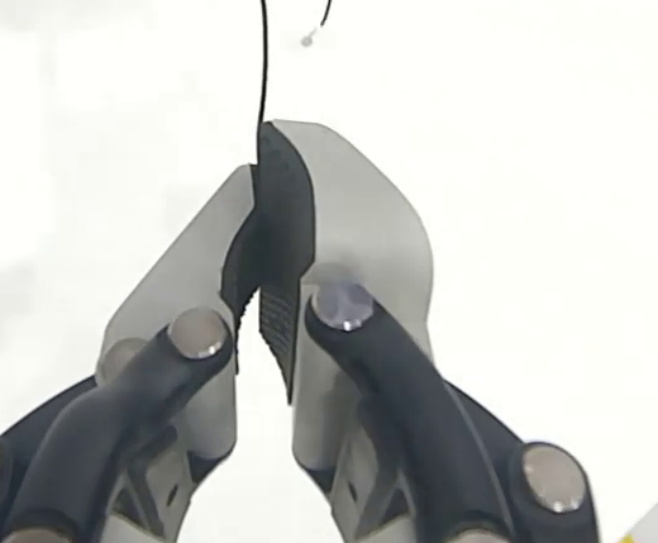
the surface at (608, 101) range from camera (cm):
37.4
the surface at (409, 339) z distance from camera (cm):
8.3
the surface at (338, 275) distance from viewpoint (cm):
9.3
